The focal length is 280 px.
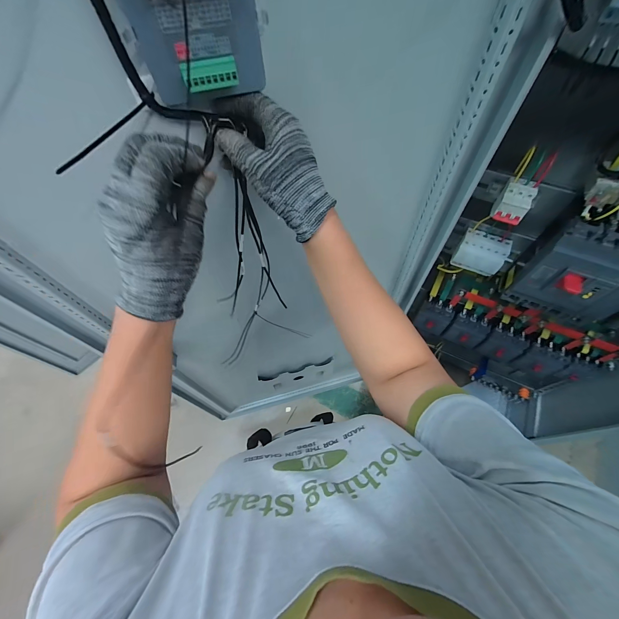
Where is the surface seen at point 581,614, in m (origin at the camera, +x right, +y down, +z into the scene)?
(0.134, 0.150, 0.138)

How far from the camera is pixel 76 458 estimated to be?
0.27m

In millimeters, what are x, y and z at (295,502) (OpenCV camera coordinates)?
(-11, 156, 228)

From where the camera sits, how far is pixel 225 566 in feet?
0.61

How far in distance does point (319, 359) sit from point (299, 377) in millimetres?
123

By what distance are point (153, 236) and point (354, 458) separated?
24.7cm

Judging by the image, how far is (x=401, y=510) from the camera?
198 millimetres

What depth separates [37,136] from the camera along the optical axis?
0.26 metres

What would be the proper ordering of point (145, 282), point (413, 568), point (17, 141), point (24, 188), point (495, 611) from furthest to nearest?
point (24, 188), point (17, 141), point (145, 282), point (413, 568), point (495, 611)

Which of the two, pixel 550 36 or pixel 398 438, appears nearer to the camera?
pixel 398 438

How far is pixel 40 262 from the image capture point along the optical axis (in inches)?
14.37

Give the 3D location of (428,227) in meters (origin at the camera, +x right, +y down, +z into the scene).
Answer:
(0.211, -0.145, 0.500)

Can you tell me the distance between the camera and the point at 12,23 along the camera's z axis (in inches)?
8.07

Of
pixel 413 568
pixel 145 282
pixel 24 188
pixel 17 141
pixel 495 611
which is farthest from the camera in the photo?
pixel 24 188

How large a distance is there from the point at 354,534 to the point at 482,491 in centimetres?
9.5

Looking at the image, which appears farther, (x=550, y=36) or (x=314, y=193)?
(x=550, y=36)

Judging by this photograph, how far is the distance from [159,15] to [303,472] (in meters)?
0.37

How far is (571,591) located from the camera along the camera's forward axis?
145 millimetres

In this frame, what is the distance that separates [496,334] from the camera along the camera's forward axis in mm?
902

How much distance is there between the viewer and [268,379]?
95.2cm

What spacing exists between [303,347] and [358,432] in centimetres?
65.3

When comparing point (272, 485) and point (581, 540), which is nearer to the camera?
point (581, 540)

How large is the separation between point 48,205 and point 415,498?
0.45 meters
